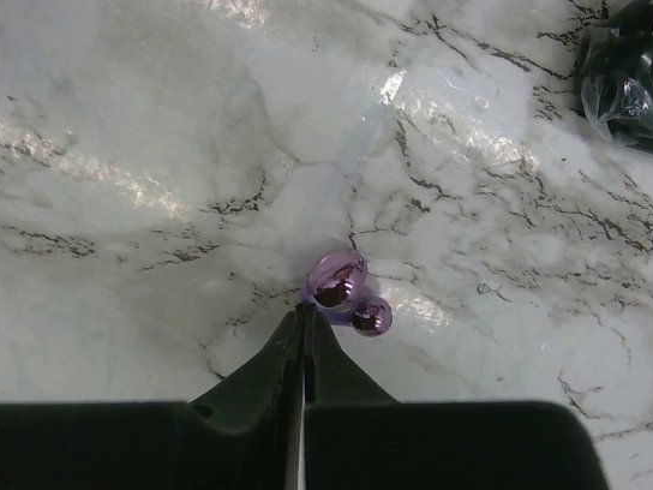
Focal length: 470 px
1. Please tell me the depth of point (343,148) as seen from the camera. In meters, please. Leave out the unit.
0.135
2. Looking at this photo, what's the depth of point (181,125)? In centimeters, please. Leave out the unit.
12.9
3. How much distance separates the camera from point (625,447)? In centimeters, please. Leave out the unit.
18.5
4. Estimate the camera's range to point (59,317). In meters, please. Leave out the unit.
0.143
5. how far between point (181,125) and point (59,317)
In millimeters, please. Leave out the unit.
71
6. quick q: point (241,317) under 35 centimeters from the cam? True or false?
True
